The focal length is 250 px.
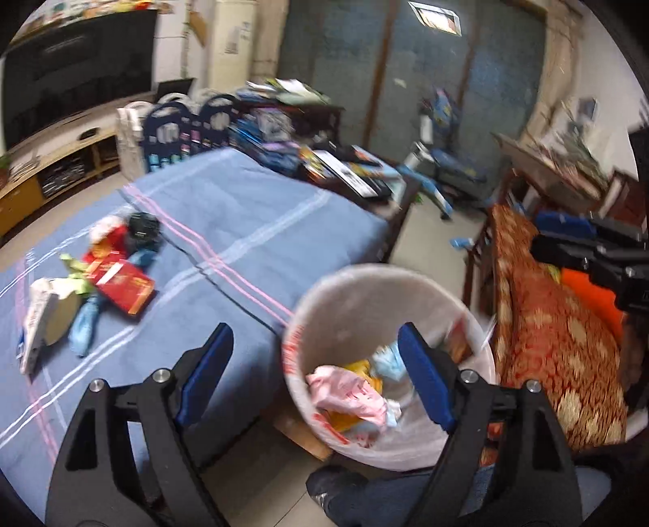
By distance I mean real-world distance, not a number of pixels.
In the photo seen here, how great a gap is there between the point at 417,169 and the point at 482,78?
1126 mm

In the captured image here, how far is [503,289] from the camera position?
1.740 ft

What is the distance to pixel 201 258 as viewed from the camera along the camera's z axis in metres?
0.33

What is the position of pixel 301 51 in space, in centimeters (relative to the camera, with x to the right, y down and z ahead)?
(-15.2, -235.0, 205.9)

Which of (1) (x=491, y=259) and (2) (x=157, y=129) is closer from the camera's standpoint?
(1) (x=491, y=259)

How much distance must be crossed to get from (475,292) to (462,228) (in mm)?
840

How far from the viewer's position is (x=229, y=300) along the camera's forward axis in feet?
0.95

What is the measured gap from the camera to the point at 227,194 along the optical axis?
0.47 meters

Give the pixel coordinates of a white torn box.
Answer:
(44,314)

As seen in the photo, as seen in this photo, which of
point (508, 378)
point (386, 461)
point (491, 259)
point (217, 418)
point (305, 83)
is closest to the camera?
point (386, 461)

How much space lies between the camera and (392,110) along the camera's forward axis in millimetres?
2011

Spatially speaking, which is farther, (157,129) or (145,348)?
(157,129)

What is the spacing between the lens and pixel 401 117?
6.586 ft

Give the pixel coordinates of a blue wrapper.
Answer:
(83,324)

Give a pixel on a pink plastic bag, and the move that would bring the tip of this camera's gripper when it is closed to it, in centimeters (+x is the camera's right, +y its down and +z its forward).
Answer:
(348, 395), offset (4.4, 14.0, 15.8)

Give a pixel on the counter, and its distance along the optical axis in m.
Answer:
[227,227], 0.397 m

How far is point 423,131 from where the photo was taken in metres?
1.58

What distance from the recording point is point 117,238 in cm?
27.6

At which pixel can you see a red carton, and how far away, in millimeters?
(123,286), 237 millimeters

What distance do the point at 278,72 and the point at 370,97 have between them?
1223mm

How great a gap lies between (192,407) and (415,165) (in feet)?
6.81

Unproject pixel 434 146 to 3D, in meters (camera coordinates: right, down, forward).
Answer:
(0.923, -0.886, 1.619)
